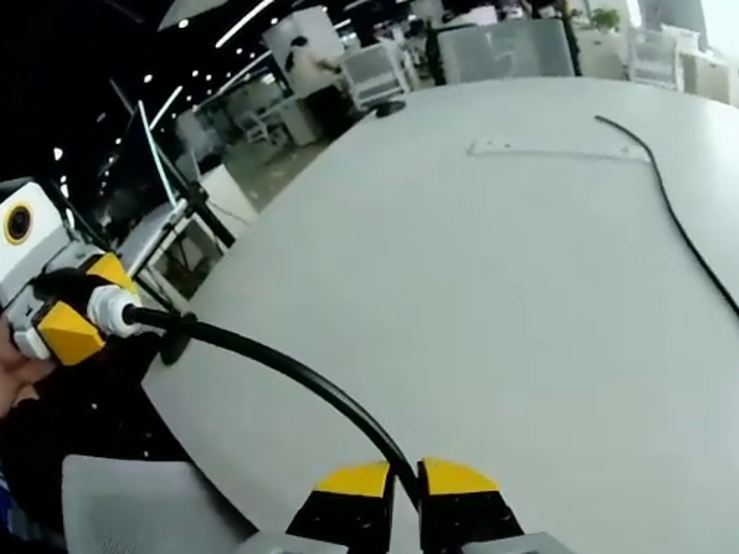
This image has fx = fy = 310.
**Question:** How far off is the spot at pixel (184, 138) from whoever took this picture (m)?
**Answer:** 4.021m

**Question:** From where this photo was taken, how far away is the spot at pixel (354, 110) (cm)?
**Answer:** 309.1cm

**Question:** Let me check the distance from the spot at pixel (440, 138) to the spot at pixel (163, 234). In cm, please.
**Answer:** 56.0cm

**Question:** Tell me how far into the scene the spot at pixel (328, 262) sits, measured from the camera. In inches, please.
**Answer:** 16.2in

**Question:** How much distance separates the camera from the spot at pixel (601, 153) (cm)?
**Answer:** 34.6cm

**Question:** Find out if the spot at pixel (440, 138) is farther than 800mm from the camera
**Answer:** no

